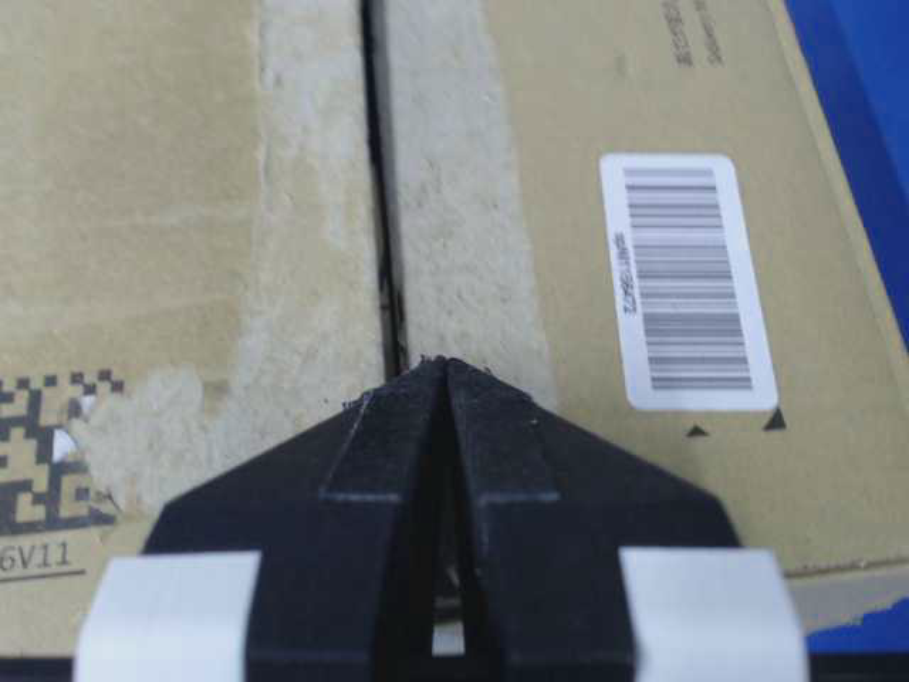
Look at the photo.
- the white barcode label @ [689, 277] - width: 3 cm
